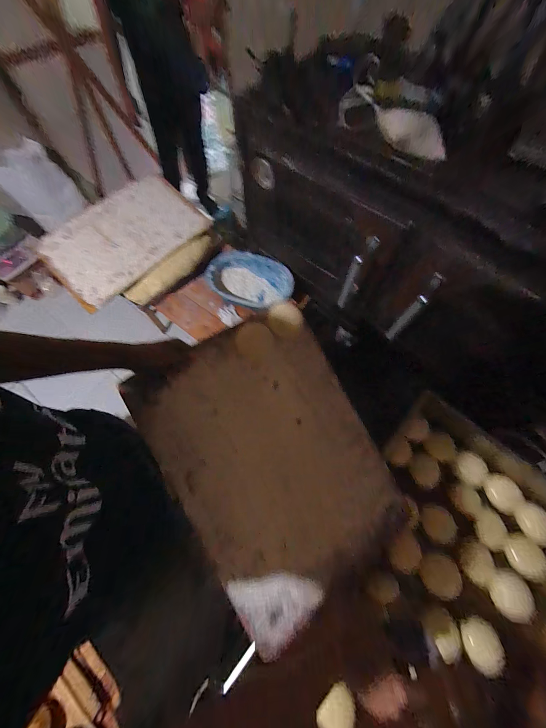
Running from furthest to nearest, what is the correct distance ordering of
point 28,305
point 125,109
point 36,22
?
point 28,305
point 125,109
point 36,22

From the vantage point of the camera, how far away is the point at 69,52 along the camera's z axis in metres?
1.327

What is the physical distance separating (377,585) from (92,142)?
2.277m

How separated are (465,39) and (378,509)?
105.2 cm

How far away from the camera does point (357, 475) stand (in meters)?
0.561

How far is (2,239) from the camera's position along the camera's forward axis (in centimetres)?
155.8

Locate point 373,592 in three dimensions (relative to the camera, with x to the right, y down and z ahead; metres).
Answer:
(0.230, 0.522, 0.574)

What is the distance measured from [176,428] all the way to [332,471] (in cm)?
34.9

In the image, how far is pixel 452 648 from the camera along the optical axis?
21.09 inches

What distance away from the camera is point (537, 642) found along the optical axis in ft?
1.774

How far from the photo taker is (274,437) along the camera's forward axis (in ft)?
1.853

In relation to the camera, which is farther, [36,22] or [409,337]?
[36,22]

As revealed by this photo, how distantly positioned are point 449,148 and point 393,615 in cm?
111.5

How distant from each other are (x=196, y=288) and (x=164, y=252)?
201 mm

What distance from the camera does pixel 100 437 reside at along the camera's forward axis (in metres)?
0.492

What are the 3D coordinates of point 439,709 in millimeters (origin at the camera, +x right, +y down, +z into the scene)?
(370, 767, 561)

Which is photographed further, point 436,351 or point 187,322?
point 187,322

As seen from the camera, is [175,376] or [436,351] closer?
[175,376]

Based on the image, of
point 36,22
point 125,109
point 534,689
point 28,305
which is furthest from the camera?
point 28,305

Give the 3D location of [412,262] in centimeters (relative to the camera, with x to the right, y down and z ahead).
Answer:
(40.4, -29.4, 71.0)

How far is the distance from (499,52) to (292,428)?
2.884ft

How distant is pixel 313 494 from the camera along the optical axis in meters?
0.548

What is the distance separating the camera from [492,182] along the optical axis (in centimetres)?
51.1
